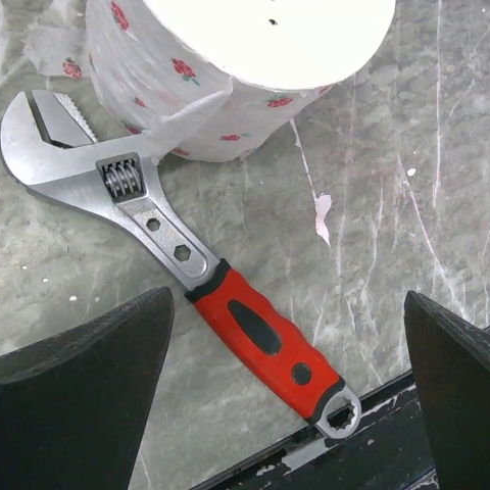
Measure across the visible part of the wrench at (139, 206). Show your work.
Real size ≈ 21.4 cm
Edge pixels: (12, 101), (329, 364)
Size in the image = √((329 − 12)² + (364 − 101)²) = 412 px
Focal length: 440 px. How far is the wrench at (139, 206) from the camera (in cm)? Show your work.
Distance = focal length × real size ÷ size in the image = 440 × 21.4 ÷ 412 = 22.9 cm
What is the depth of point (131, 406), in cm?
11.4
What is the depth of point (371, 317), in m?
0.299
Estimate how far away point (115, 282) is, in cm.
22.8
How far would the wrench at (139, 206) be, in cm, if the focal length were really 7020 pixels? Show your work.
Distance = focal length × real size ÷ size in the image = 7020 × 21.4 ÷ 412 = 364.6 cm
